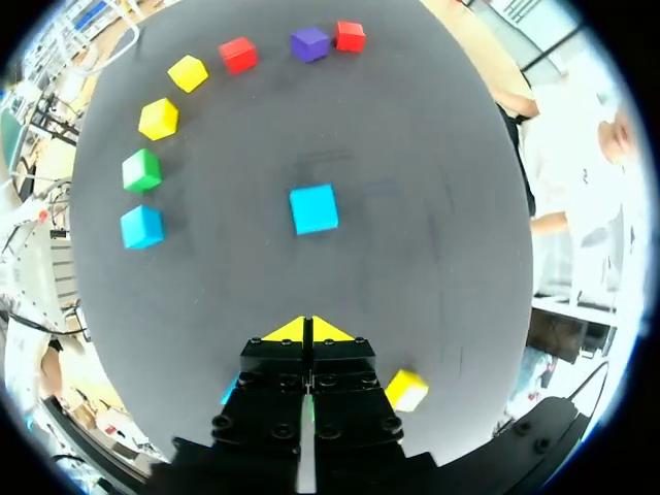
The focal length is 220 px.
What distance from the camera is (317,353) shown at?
7.1cm

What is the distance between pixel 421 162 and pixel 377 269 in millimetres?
115

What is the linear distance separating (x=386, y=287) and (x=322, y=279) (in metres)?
0.06

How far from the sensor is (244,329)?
6.97 inches

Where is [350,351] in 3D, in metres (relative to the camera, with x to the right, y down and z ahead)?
(0.013, 0.042, 0.074)

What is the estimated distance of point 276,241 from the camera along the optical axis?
0.590 ft

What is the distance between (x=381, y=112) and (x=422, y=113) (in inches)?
2.04

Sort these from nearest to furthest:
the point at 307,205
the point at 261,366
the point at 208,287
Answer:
the point at 261,366, the point at 307,205, the point at 208,287

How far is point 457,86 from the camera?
0.19 meters

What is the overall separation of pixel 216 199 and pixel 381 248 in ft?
0.50

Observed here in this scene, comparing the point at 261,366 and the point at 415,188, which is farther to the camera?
the point at 415,188

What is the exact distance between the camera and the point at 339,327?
0.18m

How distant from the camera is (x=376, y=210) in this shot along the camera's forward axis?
186 mm

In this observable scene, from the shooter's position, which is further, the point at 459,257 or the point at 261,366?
the point at 459,257

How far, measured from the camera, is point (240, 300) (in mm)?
177

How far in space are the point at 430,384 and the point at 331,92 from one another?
0.34 metres

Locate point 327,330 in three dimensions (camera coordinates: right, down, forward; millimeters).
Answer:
(5, 39, 89)

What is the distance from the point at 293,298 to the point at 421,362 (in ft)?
0.52

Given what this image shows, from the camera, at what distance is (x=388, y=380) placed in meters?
0.19

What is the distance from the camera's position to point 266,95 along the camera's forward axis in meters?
0.18

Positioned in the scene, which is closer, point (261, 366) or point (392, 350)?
point (261, 366)

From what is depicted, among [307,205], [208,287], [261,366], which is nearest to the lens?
[261,366]

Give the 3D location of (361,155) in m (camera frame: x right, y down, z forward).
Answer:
(0.041, -0.077, 0.185)
